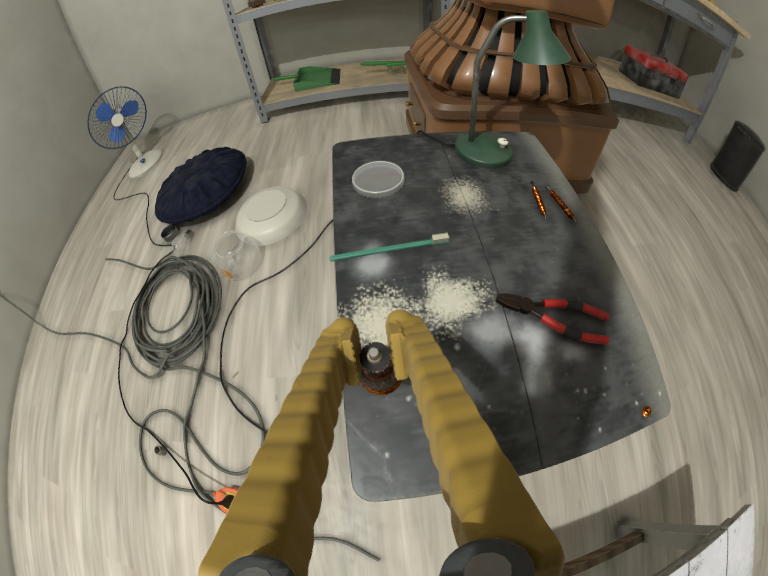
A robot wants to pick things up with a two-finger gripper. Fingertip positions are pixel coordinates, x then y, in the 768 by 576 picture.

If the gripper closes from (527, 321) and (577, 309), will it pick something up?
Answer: No

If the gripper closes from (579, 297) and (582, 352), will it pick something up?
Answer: Yes

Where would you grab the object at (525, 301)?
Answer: [[552, 338], [554, 294]]

